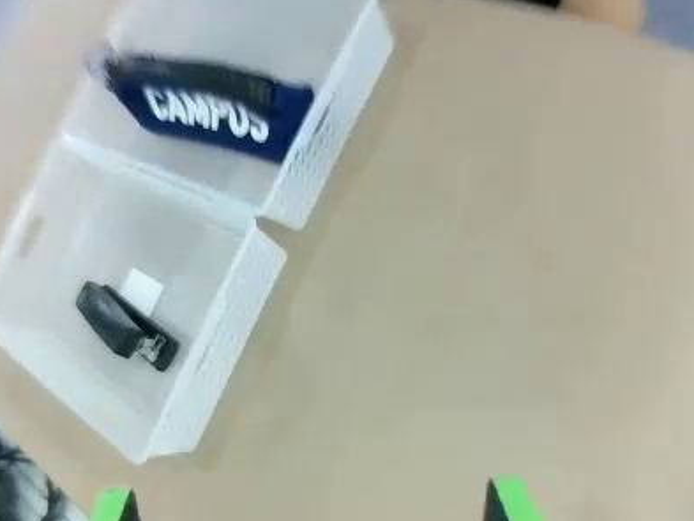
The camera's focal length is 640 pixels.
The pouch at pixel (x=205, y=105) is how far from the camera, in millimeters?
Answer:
570 millimeters
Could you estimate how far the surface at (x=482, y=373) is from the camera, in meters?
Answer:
0.447 meters
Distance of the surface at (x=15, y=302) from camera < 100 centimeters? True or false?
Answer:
True
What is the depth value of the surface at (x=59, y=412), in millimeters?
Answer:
608 millimeters
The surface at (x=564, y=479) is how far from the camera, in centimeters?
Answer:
40.2 centimeters
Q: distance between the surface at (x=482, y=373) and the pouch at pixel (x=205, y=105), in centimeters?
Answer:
34.1 centimeters
